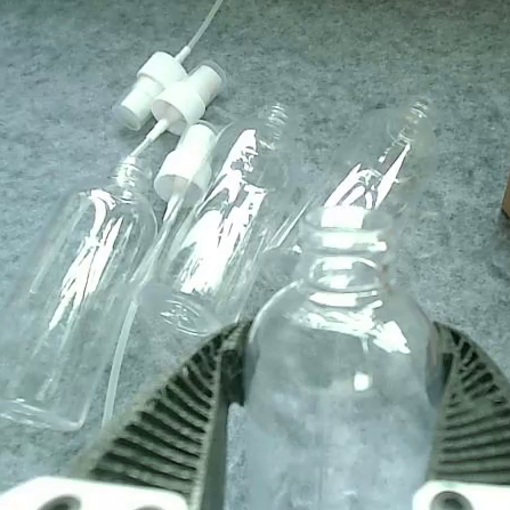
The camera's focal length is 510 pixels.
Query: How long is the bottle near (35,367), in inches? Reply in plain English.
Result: Looks like 4.9 inches.
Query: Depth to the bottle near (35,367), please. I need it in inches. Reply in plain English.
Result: It's roughly 8.0 inches from the lens.
